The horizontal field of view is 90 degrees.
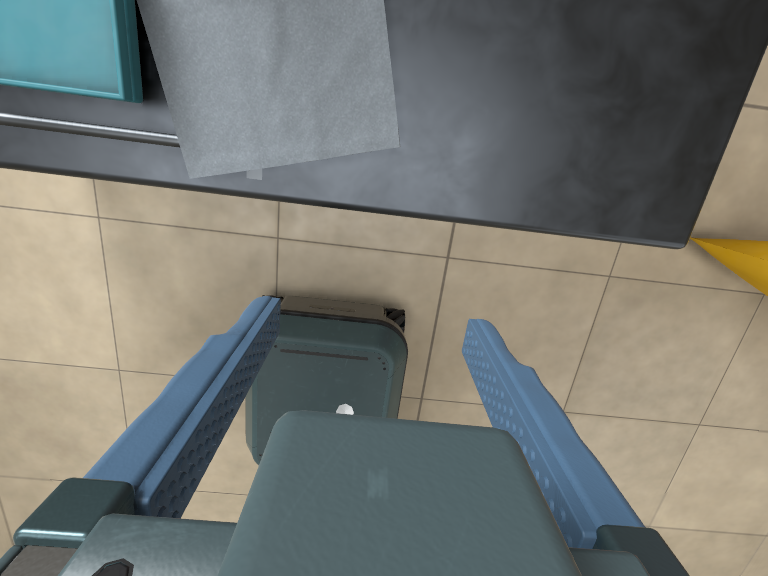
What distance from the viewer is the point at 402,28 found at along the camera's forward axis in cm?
35.6

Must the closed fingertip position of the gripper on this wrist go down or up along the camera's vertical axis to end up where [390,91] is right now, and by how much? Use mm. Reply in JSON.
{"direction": "up", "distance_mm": 206}

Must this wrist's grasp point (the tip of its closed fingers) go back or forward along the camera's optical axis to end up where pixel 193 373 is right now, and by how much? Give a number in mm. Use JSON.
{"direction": "back", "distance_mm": 63}

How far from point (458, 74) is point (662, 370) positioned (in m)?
1.495

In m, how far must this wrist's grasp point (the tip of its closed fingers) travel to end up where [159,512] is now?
0.106

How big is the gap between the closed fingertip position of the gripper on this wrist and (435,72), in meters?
0.306

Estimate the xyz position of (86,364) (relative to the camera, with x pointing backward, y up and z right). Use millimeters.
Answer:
(-1360, -272, -1059)

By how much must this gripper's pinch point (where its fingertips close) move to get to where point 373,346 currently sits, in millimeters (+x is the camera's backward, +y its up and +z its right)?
(-896, -147, -25)

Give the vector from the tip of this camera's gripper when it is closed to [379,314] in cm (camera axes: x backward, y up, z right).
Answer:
(-100.1, -6.5, -0.9)

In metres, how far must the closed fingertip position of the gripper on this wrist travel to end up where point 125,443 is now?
0.102

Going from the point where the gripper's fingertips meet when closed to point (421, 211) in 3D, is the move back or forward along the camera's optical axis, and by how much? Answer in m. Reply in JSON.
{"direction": "forward", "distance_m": 0.247}

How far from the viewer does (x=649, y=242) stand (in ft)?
1.417

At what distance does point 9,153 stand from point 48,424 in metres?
1.529

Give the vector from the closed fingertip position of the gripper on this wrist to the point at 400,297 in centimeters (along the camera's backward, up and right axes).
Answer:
(-112.1, -1.6, 6.0)

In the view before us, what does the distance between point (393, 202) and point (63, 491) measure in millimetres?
374

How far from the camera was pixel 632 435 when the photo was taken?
1.505 m

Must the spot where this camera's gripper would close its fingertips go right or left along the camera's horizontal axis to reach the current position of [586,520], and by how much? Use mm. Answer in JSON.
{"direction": "right", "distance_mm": 45}

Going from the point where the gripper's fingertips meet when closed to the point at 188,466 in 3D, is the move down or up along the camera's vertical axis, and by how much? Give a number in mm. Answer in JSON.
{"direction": "down", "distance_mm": 23}

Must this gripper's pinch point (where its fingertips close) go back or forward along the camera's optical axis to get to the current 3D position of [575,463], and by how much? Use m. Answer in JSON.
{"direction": "back", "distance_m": 0.078}

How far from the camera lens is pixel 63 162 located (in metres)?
0.392
